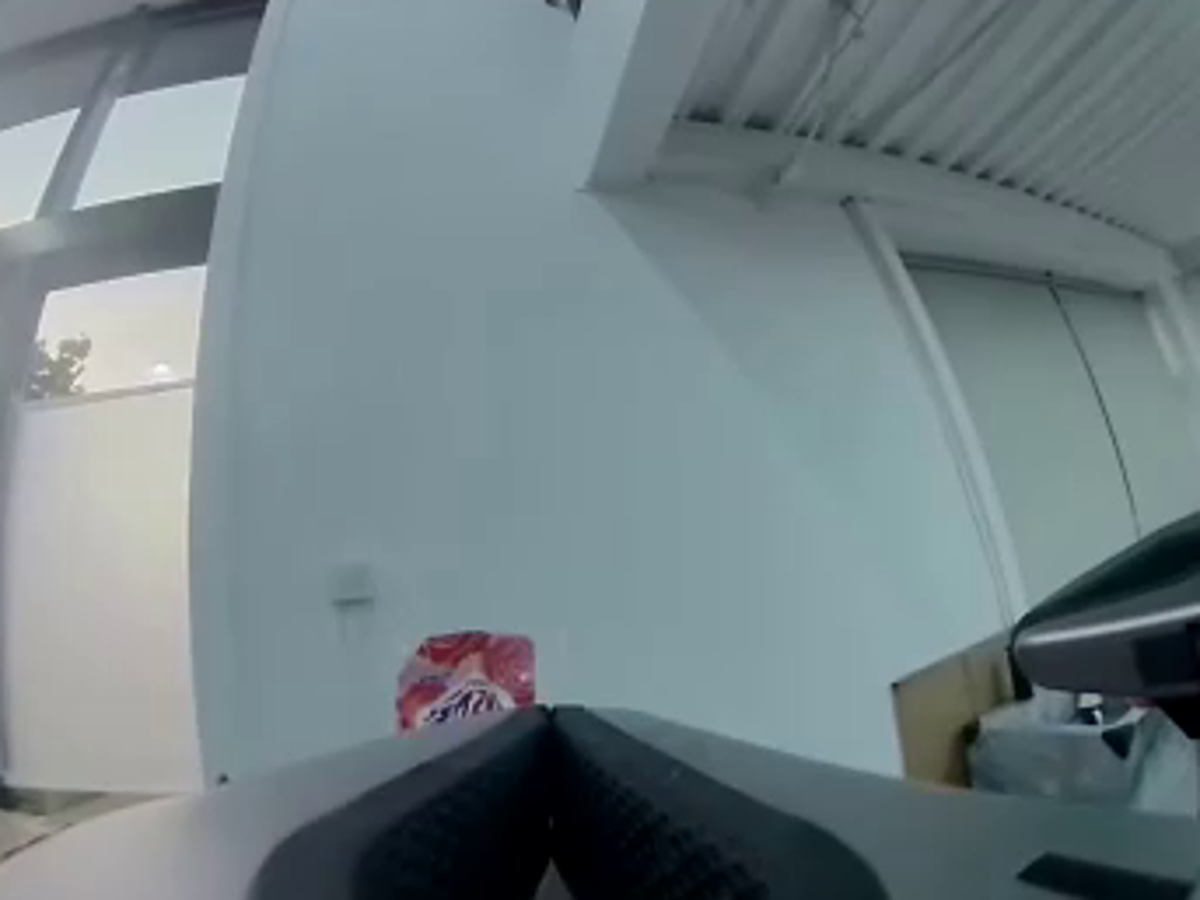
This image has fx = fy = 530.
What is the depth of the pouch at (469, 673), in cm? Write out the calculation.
True size: about 21.3 cm
Endpoints: (398, 689), (534, 659)
Apparent size = sqrt((534 - 398)^2 + (689 - 659)^2) = 139 px
Distance from the camera = focal length * true size / apparent size = 530 * 21.3 / 139 = 81.2 cm
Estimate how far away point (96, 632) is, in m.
1.285
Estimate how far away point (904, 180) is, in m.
2.040
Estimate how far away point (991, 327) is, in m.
2.206
